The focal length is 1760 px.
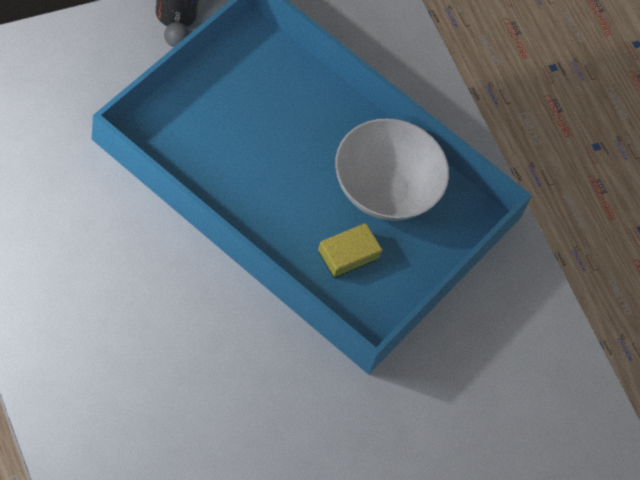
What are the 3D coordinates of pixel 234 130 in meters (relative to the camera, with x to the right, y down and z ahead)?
(-0.142, -0.182, 2.923)

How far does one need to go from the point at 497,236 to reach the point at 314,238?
0.975 feet

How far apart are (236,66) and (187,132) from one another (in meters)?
0.159

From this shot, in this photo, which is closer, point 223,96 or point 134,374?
point 134,374

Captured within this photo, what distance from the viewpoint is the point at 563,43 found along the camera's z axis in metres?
3.901

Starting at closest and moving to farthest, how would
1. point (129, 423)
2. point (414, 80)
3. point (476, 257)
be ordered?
point (129, 423), point (476, 257), point (414, 80)

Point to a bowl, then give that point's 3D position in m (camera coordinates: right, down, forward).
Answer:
[391,169], at (0.119, -0.117, 2.926)

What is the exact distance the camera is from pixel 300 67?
3.002 m

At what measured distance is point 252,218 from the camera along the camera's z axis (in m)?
2.848

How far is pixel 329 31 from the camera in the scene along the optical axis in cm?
305.1

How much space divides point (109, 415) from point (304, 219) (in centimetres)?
46.6

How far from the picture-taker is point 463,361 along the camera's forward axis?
2782 mm

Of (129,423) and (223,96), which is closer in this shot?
(129,423)

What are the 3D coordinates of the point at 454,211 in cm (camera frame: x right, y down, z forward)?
(22.2, -4.7, 290.9)

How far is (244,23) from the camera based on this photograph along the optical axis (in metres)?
3.029

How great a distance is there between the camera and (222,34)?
9.881ft

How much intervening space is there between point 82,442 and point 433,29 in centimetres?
98.3

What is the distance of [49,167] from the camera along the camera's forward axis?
2843 mm
